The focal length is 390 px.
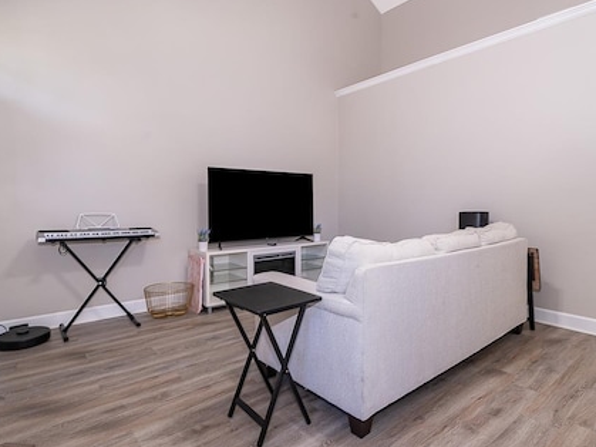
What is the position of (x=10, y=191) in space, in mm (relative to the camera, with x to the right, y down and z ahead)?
(-2368, -277, 3499)

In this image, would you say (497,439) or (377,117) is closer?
(497,439)

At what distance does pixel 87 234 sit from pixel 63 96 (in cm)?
129

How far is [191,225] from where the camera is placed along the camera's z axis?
14.2ft

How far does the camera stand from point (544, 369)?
246cm

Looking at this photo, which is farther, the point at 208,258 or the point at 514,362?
the point at 208,258

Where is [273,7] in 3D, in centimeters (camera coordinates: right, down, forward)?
(-28, -264, 472)

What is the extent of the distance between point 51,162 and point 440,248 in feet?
11.0

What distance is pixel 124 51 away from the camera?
3866mm

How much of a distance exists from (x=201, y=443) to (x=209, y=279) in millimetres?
2217

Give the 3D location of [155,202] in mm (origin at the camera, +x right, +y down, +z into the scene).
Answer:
(-1411, -217, 4102)

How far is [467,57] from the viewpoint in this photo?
375 cm

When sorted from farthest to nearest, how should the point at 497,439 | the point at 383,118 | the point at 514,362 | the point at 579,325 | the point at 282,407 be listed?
1. the point at 383,118
2. the point at 579,325
3. the point at 514,362
4. the point at 282,407
5. the point at 497,439

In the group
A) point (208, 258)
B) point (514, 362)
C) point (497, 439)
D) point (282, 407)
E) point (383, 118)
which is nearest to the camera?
point (497, 439)

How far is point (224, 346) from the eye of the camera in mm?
3095

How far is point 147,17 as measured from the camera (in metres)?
3.95

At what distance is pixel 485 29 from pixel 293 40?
2329 millimetres

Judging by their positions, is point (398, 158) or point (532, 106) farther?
point (398, 158)

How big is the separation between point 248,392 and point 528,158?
3022 millimetres

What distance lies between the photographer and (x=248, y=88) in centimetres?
460

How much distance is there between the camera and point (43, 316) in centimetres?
364

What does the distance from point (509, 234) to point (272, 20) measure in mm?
3685

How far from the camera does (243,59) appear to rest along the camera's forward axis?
14.9 feet
